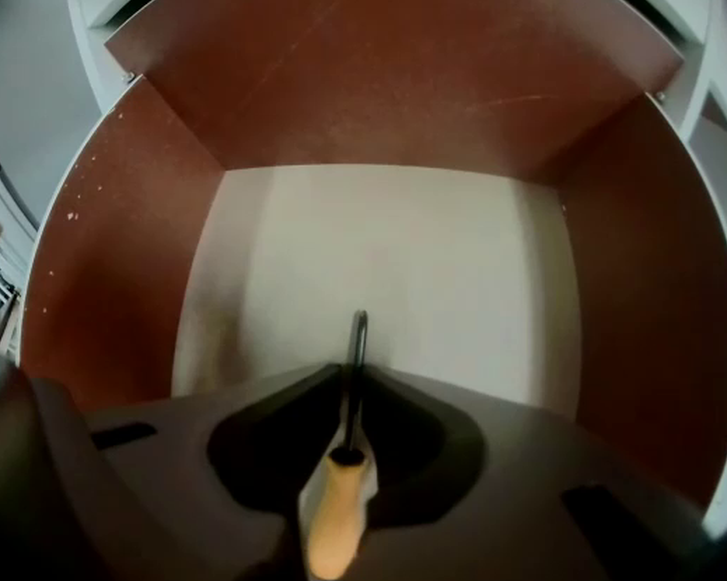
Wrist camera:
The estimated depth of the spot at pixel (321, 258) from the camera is 12.5 centimetres.
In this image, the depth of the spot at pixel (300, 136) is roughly 11.3 centimetres.
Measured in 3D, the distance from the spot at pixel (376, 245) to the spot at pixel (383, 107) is 8.1 centimetres.
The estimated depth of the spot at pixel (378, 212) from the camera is 12.7 centimetres.
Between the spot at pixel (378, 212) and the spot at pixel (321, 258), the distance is 4.6 centimetres.
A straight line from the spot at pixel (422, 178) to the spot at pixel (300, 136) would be 8.7 centimetres long.
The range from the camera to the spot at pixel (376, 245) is 12.3 centimetres.
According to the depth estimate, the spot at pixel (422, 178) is 12.9 centimetres from the camera.
